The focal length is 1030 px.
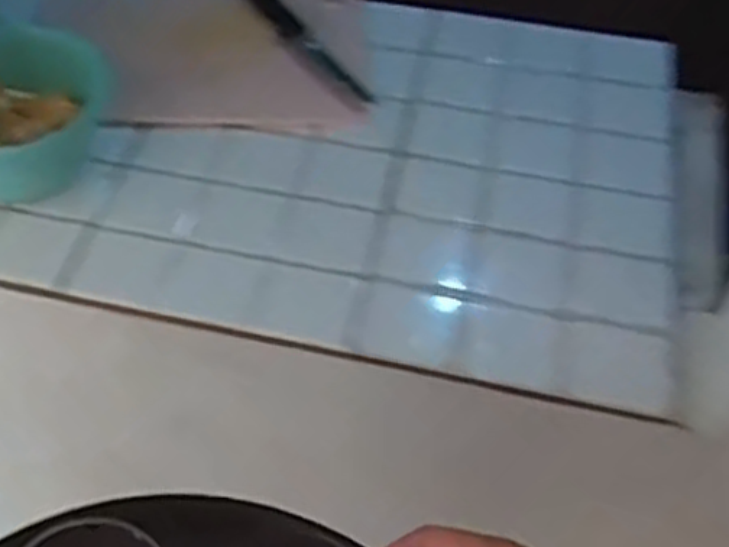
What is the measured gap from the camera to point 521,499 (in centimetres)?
97.6

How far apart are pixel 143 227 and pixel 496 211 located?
31.8 centimetres

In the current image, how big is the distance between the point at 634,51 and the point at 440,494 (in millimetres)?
506

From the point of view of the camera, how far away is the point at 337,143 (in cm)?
99.2

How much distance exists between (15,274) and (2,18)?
0.279m

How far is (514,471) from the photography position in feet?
3.116

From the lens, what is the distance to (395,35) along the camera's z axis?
108.2 cm

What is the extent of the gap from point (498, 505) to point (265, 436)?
0.227 meters

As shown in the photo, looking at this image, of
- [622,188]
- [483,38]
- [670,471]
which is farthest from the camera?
[483,38]

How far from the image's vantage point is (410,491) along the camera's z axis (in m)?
0.988

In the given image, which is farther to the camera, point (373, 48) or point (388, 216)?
point (373, 48)

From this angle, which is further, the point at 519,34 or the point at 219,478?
the point at 519,34

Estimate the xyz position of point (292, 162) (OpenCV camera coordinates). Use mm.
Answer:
(-69, -105, 974)

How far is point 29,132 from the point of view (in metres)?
0.928

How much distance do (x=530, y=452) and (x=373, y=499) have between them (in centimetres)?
16.6

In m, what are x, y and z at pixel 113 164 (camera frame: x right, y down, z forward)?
(-0.242, -0.106, 0.972)

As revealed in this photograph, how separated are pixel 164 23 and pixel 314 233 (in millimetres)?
346

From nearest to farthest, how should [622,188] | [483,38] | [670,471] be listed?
[670,471] → [622,188] → [483,38]

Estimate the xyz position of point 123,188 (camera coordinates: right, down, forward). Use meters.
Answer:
(-0.224, -0.079, 0.938)

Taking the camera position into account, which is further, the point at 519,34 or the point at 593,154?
the point at 519,34

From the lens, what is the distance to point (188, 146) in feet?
3.231

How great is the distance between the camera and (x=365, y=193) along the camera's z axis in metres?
0.948

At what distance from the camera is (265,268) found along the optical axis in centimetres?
87.8
